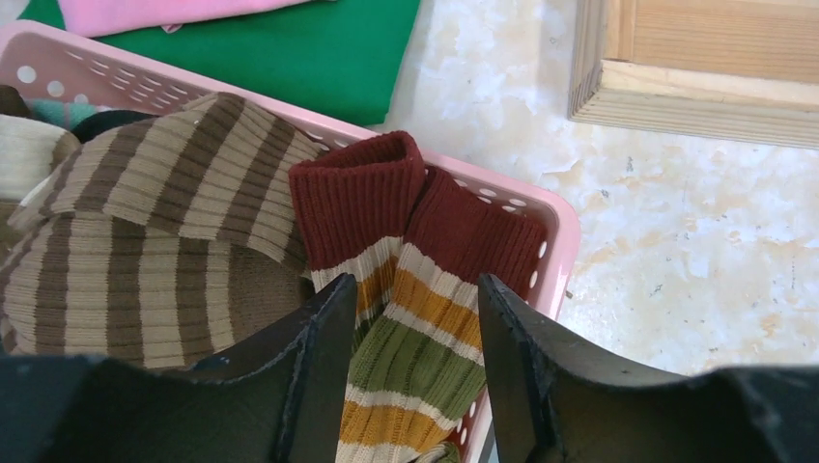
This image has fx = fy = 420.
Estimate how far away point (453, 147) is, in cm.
27.4
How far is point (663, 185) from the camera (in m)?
0.269
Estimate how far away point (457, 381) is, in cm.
18.6
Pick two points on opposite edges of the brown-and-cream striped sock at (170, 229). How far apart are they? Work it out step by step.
True size: about 12.0 cm
Endpoints: (13, 213), (302, 243)
Size in the image = sqrt((302 - 13)^2 + (243 - 213)^2) = 291 px
